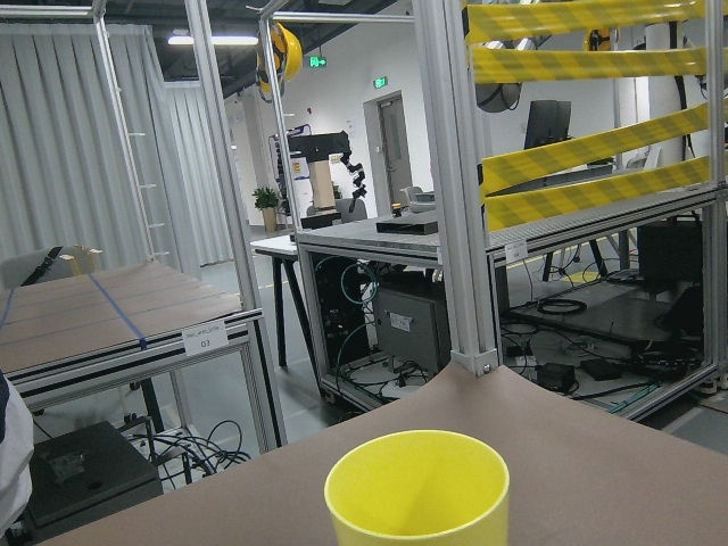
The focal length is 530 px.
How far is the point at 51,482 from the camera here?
141.7 cm

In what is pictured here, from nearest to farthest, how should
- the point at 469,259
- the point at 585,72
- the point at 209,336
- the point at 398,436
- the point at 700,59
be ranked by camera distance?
1. the point at 398,436
2. the point at 469,259
3. the point at 209,336
4. the point at 585,72
5. the point at 700,59

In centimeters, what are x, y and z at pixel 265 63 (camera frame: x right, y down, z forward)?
(-41.5, -89.4, 222.6)

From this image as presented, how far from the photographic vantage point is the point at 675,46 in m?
1.994

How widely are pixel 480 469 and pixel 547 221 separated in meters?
1.425

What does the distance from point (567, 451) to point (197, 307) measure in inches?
36.40

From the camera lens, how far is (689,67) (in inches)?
73.86

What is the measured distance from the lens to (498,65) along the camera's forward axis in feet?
4.500

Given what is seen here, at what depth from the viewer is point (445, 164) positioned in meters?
0.470

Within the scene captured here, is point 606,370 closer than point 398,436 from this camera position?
No

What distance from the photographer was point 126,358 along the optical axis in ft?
3.058

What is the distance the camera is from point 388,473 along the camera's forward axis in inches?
10.28

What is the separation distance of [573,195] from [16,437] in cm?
148.2

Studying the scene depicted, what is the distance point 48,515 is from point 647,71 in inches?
85.31

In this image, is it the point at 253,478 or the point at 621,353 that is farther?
the point at 621,353

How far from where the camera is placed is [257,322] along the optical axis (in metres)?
1.062

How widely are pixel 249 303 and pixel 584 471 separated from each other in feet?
2.605

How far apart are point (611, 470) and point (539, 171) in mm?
1259

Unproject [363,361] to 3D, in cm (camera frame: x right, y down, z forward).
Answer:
(-0.4, 43.8, 269.0)

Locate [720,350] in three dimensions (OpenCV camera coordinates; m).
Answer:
(1.345, 0.286, 1.984)

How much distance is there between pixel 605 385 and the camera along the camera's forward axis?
6.719ft

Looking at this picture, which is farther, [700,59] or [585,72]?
[700,59]

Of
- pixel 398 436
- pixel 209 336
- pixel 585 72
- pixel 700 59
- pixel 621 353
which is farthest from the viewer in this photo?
pixel 621 353
